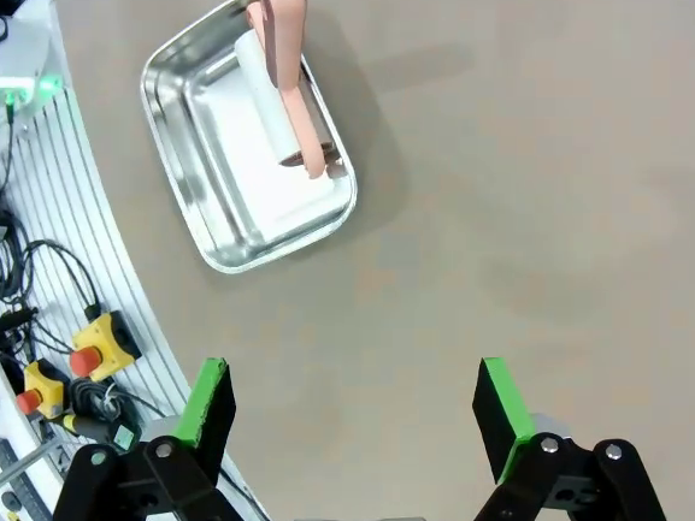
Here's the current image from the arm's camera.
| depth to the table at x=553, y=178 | 29.6 cm. |
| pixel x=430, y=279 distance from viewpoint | 33.0 cm. |
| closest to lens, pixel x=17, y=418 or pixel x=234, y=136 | Pixel x=234, y=136. |
